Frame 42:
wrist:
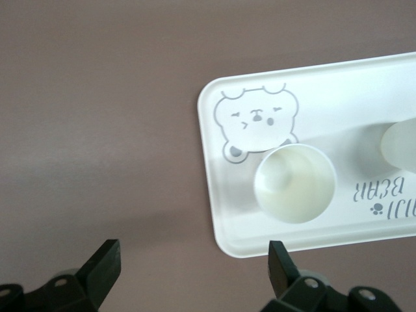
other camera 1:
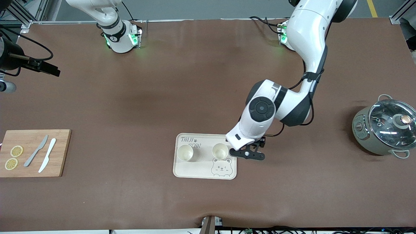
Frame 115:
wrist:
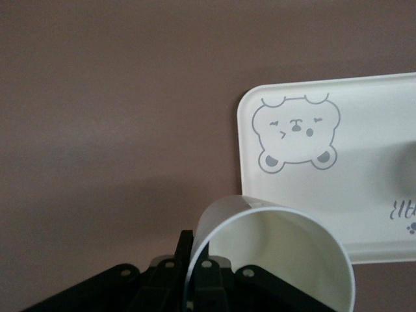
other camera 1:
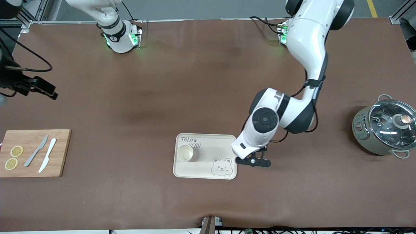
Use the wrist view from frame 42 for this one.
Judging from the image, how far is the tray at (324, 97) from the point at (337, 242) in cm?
18 cm
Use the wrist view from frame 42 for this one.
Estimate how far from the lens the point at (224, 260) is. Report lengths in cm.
33 cm
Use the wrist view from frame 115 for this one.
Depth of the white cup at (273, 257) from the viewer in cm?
19 cm
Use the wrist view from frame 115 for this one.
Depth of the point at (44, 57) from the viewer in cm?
30 cm
